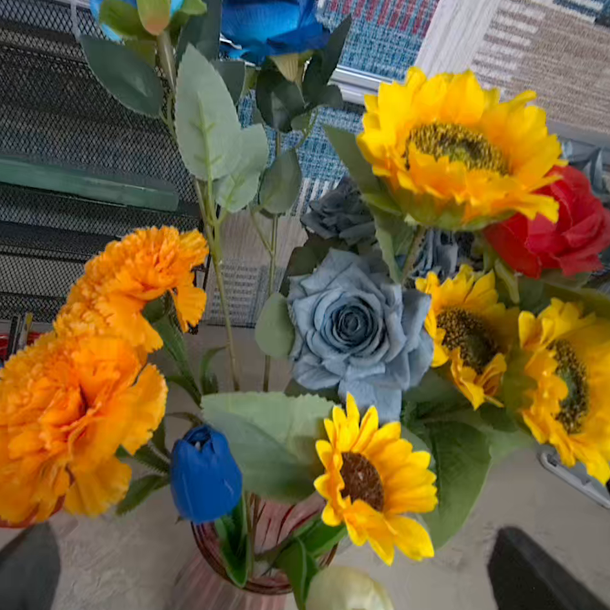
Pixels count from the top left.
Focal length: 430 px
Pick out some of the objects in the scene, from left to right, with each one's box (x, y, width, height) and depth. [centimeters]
1. yellow sunflower: [68, 227, 140, 104]; 19.3 cm
2. blue tulip: [170, 425, 73, 99]; 18.3 cm
3. gray-blue rose: [289, 249, 144, 173]; 24.6 cm
4. gray-blue rose: [301, 177, 75, 71]; 29.2 cm
5. yellow sunflower: [314, 394, 124, 171]; 23.3 cm
6. yellow sunflower: [357, 67, 208, 163]; 19.7 cm
7. gray-blue rose: [396, 229, 64, 58]; 29.2 cm
8. yellow sunflower: [416, 265, 102, 144]; 26.7 cm

